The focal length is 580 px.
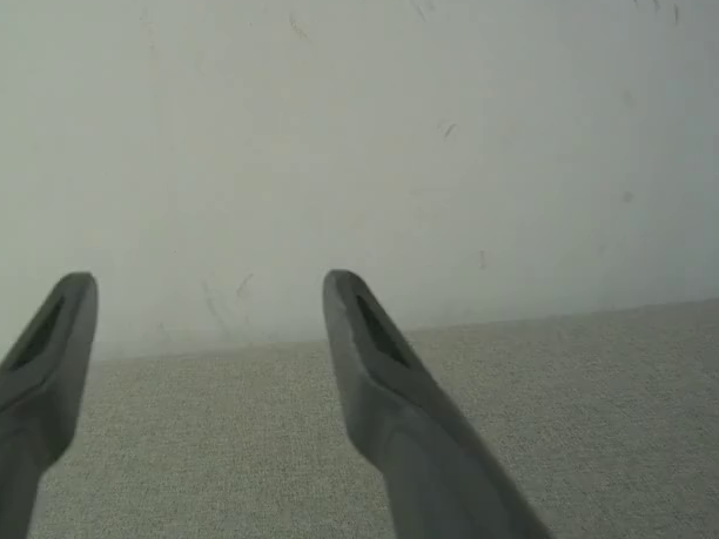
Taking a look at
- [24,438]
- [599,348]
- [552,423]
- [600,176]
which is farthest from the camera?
[600,176]

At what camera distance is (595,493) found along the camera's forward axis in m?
0.290

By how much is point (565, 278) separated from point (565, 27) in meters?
0.235

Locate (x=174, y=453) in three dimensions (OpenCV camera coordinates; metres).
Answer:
(-0.107, 0.107, 0.332)

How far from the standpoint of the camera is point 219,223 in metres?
0.532

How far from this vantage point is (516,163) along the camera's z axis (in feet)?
1.778

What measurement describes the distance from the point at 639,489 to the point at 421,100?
32.6 centimetres

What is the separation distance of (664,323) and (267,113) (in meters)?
0.323

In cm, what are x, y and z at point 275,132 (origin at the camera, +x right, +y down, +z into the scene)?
(-7.3, -12.0, 49.5)

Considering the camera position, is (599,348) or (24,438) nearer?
(24,438)

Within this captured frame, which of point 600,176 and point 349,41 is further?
point 600,176

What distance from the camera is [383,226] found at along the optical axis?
55.5 centimetres

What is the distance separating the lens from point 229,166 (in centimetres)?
50.5

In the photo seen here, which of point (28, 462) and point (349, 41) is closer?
point (28, 462)

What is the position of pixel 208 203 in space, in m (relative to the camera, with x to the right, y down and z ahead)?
(-0.139, -0.060, 0.519)

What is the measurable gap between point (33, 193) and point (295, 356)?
296 millimetres

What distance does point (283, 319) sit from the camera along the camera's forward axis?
592mm

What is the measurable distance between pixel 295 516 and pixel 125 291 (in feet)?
1.138

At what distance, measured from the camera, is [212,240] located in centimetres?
53.9

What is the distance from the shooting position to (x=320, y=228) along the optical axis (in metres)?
0.547

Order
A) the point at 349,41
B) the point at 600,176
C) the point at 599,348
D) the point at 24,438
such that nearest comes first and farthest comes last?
the point at 24,438, the point at 599,348, the point at 349,41, the point at 600,176

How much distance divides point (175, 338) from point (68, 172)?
0.205m

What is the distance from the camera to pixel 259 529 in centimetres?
28.2
